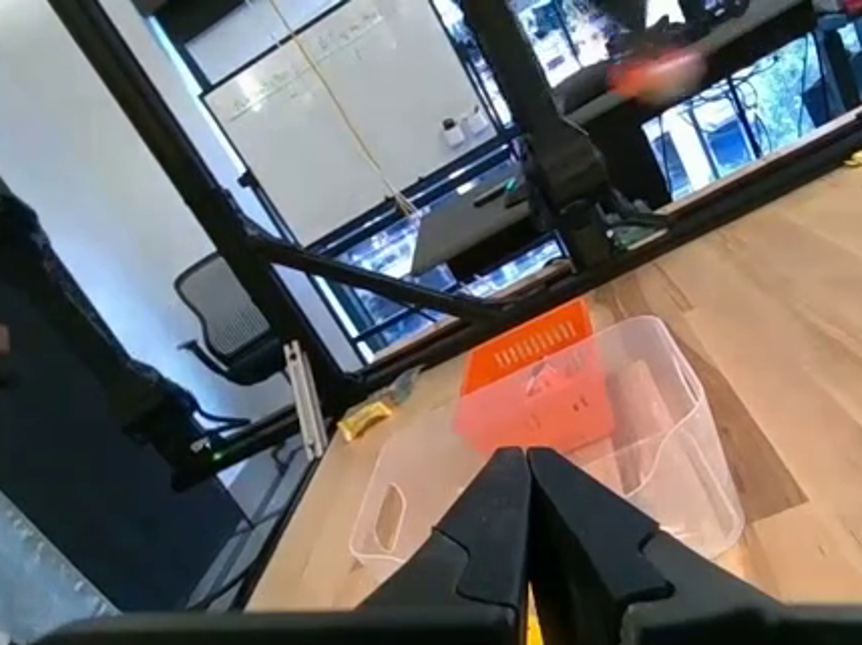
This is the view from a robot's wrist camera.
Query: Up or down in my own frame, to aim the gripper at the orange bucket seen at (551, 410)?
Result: To aim directly at the orange bucket seen at (551, 410), the end effector must shift, in its own frame, down.
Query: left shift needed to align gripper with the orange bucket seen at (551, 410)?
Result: no
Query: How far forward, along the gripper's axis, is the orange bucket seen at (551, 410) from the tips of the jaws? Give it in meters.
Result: The forward offset of the orange bucket seen at (551, 410) from the gripper's fingertips along the tool axis is 0.307m.
